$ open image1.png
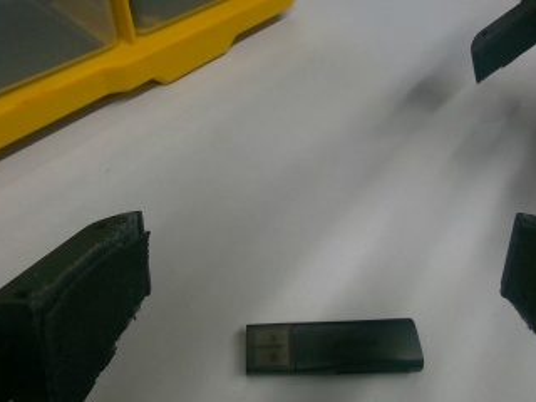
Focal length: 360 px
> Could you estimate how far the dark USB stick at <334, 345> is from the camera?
5 inches
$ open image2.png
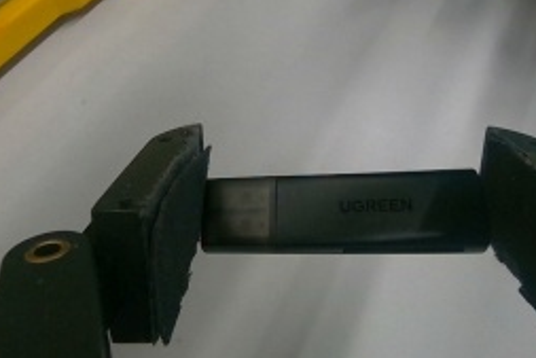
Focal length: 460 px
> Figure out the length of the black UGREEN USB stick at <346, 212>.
2 inches
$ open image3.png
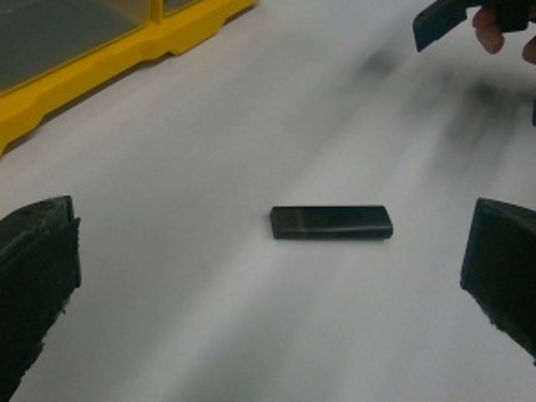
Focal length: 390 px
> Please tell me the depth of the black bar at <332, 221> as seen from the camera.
8 inches
